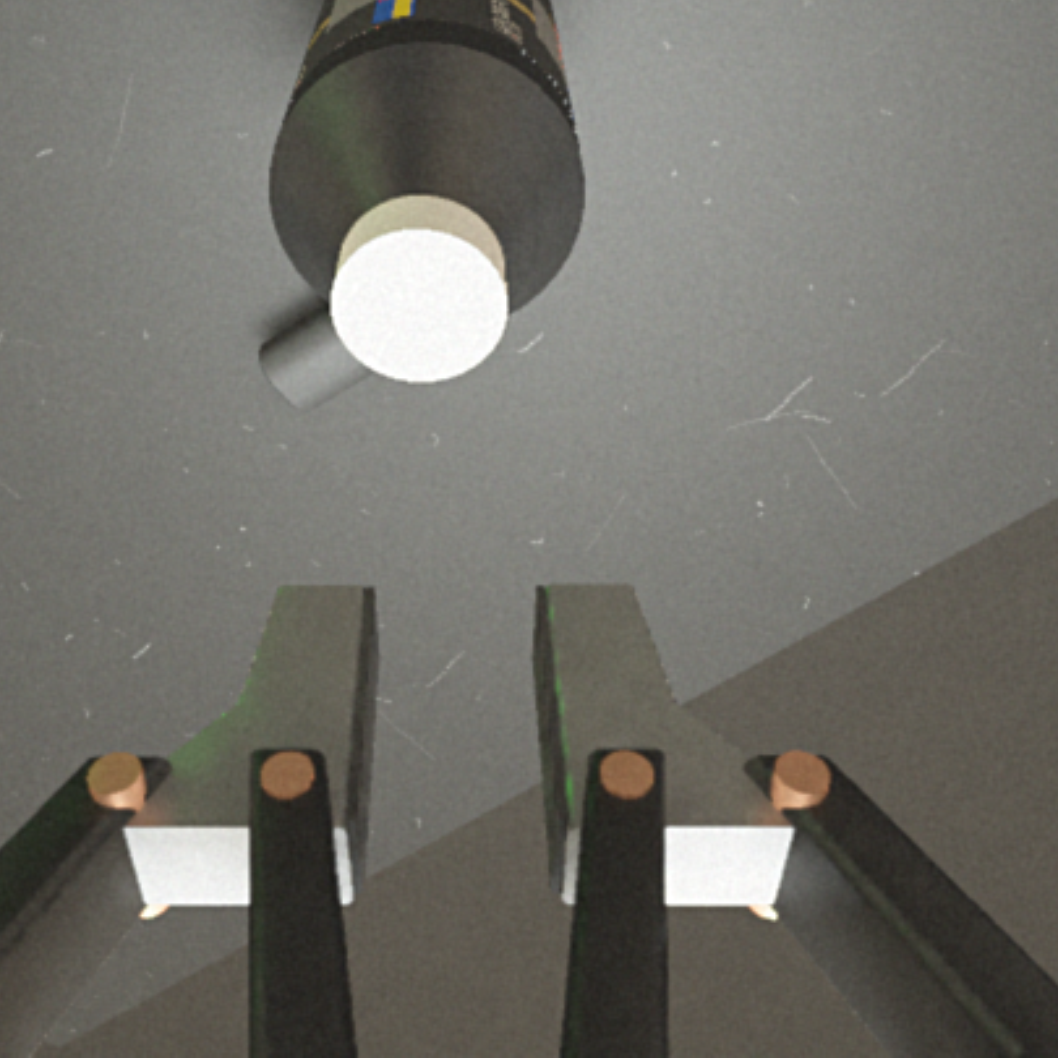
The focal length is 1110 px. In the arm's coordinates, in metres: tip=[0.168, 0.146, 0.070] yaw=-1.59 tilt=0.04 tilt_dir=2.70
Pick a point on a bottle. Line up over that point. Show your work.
Bottle: pixel (429, 147)
Going straight down, the gripper lands at: (460, 266)
Gap right in the image ≈ -0.005 m
Gap up in the image ≈ 0.011 m
Image right, in the arm's axes = (cos(yaw), sin(yaw)) = (cos(-1.59), sin(-1.59)) = (-0.019, -1.000)
Image up, in the arm's axes = (-sin(yaw), cos(yaw)) = (1.000, -0.019)
Move = gap right · image right + gap up · image up = -0.005 · (-0.019, -1.000) + 0.011 · (1.000, -0.019) = (0.011, 0.005) m
New position = tip + move = (0.168, 0.146) + (0.011, 0.005) = (0.179, 0.151) m
Distance to move = √(0.011² + 0.005²) = 0.012 m
Already lined up (within 0.02 m)? 0.012 < 0.02, so yes
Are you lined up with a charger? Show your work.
Charger: pixel (312, 361)
Going straight down, the gripper lands at: (460, 266)
Gap right in the image ≈ -0.046 m
Gap up in the image ≈ -0.098 m
Image right, in the arm's axes = (cos(yaw), sin(yaw)) = (cos(-1.59), sin(-1.59)) = (-0.019, -1.000)
Image up, in the arm's axes = (-sin(yaw), cos(yaw)) = (1.000, -0.019)
Move = gap right · image right + gap up · image up = -0.046 · (-0.019, -1.000) + (-0.098) · (1.000, -0.019) = (-0.097, 0.048) m
New position = tip + move = (0.168, 0.146) + (-0.097, 0.048) = (0.071, 0.194) m
Distance to move = √((-0.097)² + 0.048²) = 0.108 m
Lined up (within 0.02 m)? 0.108 ≥ 0.02, so no
